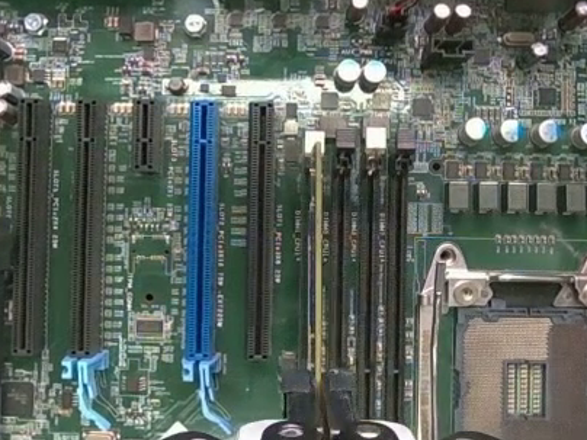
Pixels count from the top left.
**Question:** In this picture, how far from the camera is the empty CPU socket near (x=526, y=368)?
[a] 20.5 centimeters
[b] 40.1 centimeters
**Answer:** a

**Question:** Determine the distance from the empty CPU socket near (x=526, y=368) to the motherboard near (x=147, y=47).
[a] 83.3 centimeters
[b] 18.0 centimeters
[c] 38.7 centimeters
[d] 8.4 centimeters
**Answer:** b

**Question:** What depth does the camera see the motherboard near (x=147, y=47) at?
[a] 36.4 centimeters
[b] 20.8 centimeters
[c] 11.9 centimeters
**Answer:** b

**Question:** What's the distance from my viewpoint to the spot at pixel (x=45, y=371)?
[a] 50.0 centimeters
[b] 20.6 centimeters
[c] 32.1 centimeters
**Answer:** b

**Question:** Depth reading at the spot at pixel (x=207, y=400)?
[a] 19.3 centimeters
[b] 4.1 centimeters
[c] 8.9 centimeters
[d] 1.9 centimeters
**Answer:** a

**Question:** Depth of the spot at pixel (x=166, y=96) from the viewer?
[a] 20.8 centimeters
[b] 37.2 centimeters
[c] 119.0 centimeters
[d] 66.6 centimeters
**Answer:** a

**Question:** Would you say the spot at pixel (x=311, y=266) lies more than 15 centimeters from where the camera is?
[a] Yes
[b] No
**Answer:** a

